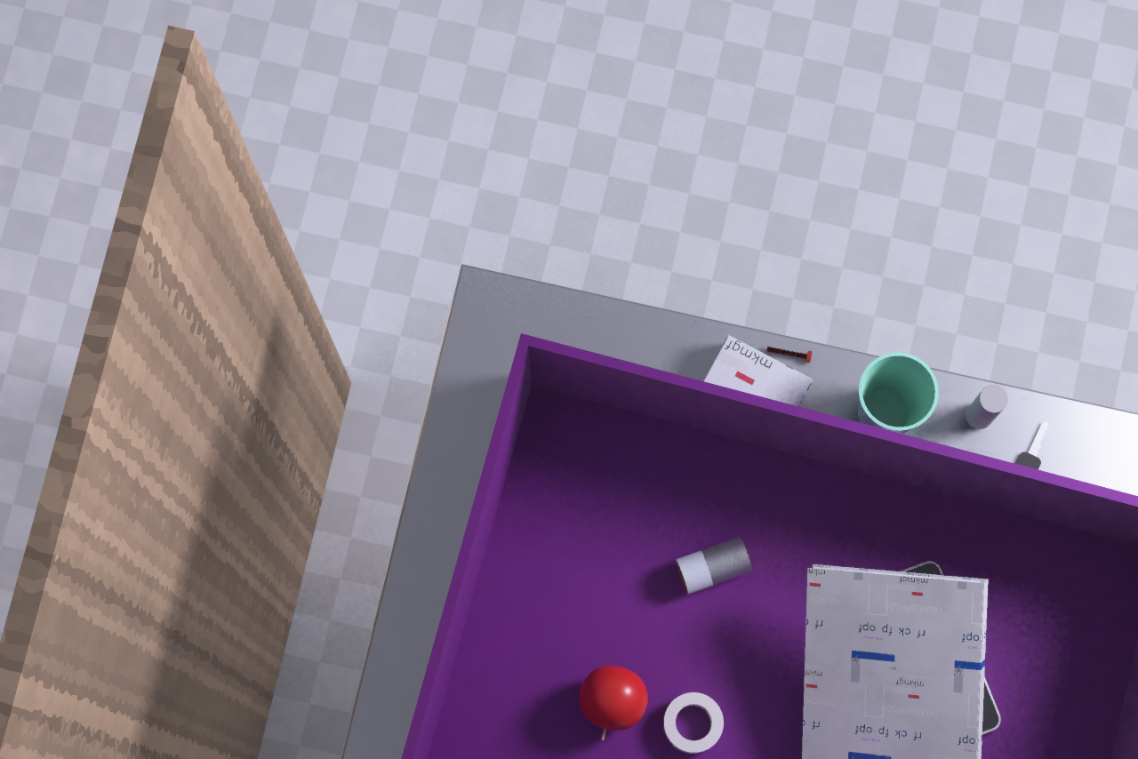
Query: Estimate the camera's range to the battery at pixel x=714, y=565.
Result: 2.22 m
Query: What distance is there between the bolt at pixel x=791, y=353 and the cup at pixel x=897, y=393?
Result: 0.10 m
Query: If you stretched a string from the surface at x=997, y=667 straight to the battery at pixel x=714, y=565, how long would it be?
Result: 0.27 m
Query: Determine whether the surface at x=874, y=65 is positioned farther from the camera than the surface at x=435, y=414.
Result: yes
